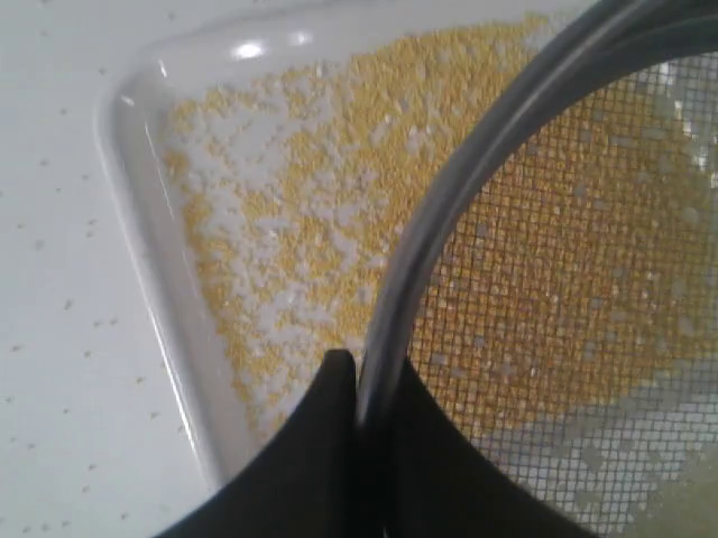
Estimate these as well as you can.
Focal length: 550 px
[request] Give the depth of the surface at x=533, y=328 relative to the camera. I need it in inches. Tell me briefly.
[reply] From where the picture was taken, the surface at x=533, y=328 is about 9 in away.
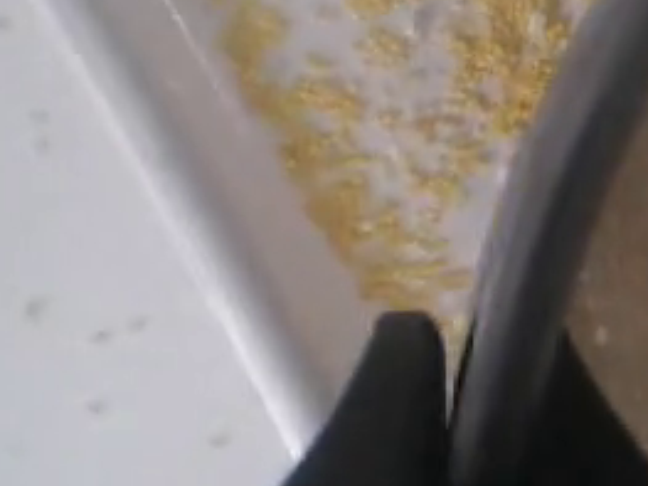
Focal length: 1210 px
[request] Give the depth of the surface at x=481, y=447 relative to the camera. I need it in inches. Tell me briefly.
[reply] From where the picture was taken, the surface at x=481, y=447 is about 4 in away.
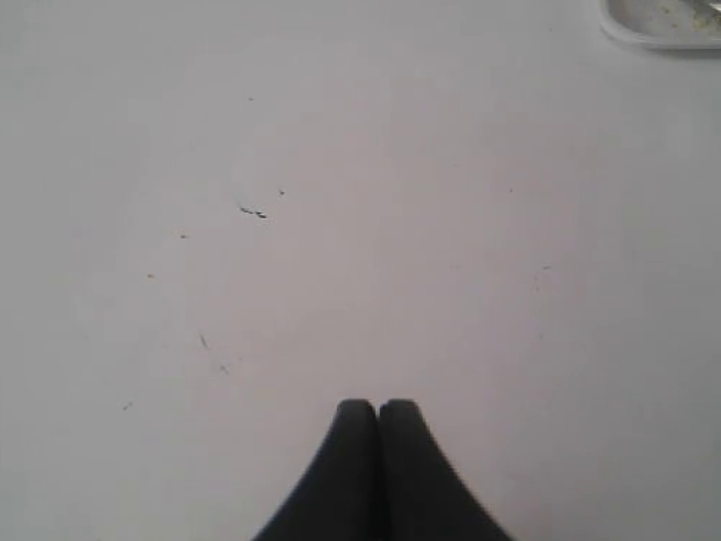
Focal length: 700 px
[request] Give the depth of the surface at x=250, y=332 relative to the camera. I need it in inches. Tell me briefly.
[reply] From where the picture was taken, the surface at x=250, y=332 is about 11 in away.
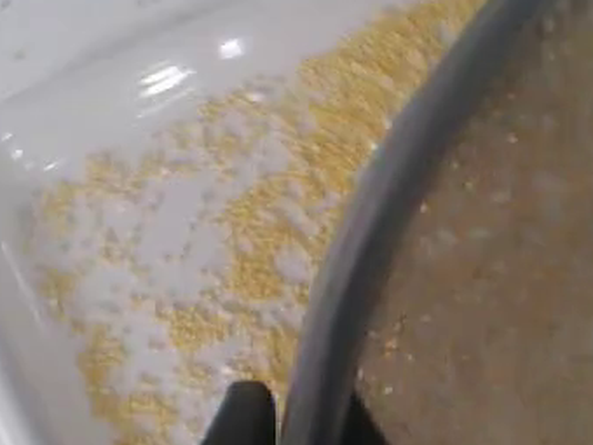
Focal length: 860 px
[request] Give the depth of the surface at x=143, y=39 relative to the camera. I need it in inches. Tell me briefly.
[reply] From where the picture was taken, the surface at x=143, y=39 is about 8 in away.
